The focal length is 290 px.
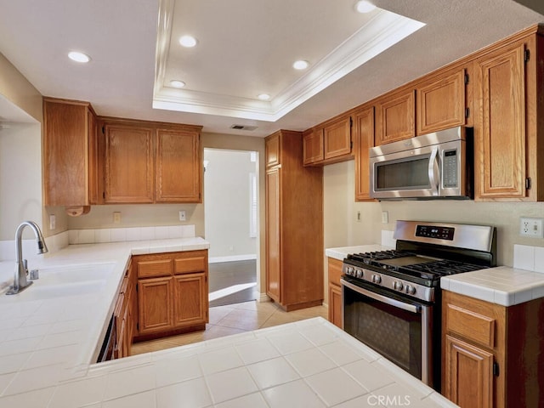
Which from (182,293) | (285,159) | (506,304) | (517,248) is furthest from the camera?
(285,159)

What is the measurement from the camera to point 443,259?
213 centimetres

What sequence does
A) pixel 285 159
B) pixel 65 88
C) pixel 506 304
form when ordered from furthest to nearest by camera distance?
pixel 285 159, pixel 65 88, pixel 506 304

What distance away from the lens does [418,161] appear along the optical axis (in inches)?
81.0

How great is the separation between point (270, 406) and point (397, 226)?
225 centimetres

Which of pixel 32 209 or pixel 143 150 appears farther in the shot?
pixel 143 150

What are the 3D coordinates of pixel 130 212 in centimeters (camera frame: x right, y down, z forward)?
(-160, 10, 329)

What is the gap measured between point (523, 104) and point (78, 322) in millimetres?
2299

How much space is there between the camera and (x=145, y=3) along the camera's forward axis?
1278 millimetres

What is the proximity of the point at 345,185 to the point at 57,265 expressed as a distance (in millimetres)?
2741

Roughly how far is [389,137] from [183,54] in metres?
1.67

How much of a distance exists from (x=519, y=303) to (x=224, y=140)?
10.5 ft

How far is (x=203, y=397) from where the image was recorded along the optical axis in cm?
63

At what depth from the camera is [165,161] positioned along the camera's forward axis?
3.19m

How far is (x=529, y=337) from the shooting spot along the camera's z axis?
4.89 ft

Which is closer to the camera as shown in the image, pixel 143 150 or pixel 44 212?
pixel 44 212

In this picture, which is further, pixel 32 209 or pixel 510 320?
pixel 32 209

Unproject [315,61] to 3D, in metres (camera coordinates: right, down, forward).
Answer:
(0.32, -1.05, 2.15)

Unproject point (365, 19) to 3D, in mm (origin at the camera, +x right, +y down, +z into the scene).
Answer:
(531, -1050, 1661)

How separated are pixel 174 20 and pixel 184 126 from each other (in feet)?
5.50

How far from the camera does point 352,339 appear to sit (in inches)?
36.3

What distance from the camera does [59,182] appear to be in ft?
8.13

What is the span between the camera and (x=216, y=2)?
4.98 feet
